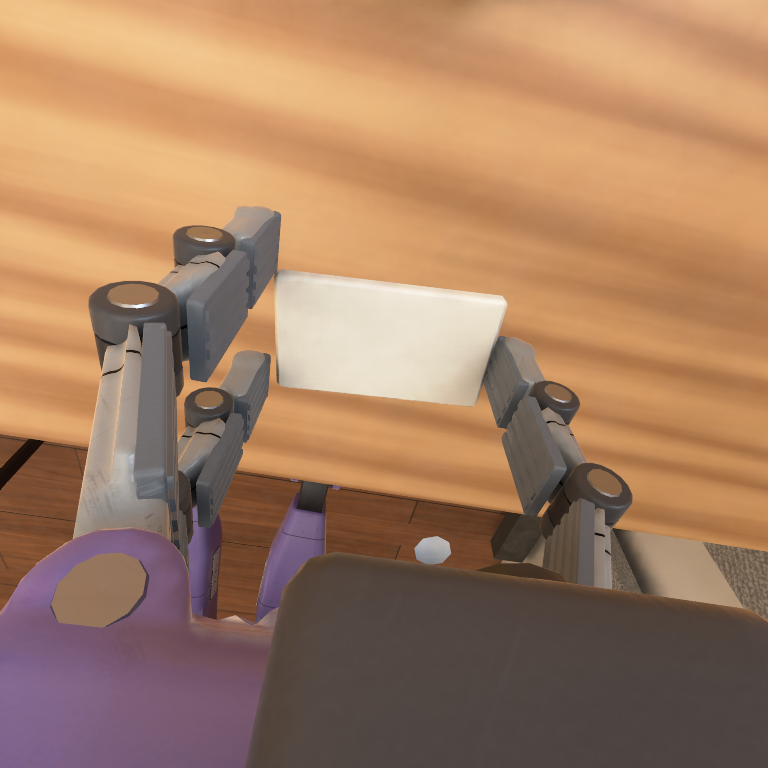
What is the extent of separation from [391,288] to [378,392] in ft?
0.142

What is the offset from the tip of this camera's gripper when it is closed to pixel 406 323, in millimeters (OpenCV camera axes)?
(8, -13, 3)

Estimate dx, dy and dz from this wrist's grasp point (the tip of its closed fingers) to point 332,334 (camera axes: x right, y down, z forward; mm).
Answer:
(-18, -10, 7)

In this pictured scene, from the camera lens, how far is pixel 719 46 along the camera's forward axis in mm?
202

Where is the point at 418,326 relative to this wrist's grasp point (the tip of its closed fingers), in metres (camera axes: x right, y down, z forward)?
(0.012, -0.012, 0.004)

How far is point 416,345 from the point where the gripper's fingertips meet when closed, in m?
0.016

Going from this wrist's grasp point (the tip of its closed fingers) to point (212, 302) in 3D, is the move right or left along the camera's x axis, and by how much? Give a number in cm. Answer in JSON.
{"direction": "left", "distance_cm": 3.5}

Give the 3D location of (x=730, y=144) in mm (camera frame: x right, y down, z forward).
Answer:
(174, -120, 225)

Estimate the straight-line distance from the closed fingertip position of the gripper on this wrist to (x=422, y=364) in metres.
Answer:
0.020

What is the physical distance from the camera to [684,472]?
0.363 meters

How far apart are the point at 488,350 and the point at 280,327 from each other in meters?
0.075

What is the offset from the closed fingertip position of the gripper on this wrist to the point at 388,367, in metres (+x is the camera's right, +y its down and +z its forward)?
(0.002, 0.002, 0.014)

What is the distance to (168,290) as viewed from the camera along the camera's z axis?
88mm

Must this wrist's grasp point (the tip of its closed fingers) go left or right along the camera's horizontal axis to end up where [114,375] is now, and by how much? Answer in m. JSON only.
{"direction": "left", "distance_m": 0.044}

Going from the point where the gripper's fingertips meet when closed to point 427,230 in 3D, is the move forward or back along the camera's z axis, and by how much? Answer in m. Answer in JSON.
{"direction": "forward", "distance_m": 0.099}

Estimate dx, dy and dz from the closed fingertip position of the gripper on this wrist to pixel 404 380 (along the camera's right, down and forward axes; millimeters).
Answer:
(8, 7, 18)

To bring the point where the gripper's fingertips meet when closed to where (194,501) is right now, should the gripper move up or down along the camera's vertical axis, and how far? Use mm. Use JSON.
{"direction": "down", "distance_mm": 43}

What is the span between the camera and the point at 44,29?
203mm

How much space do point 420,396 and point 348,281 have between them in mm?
54

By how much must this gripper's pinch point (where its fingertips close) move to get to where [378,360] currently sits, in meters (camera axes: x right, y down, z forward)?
(-0.002, -0.001, 0.013)
